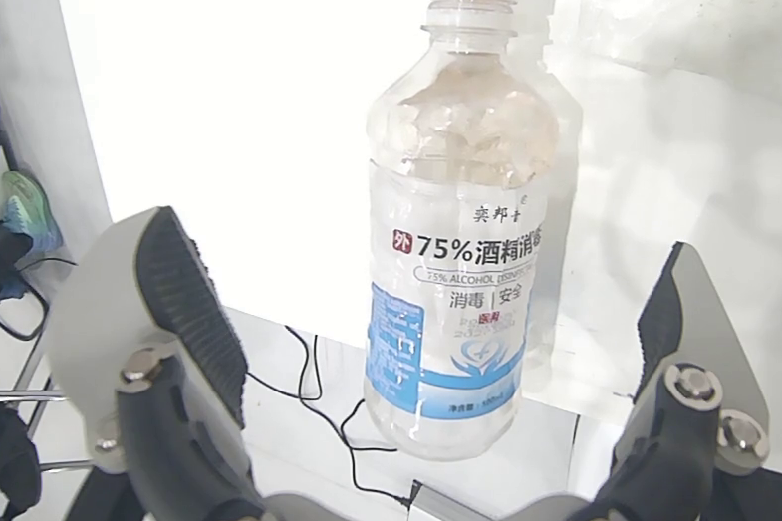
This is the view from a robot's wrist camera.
Side to side, the width of the white label at (451,253) is about 55 mm.
From the viewpoint of this photo, the white label at (451,253) is 152 mm away.
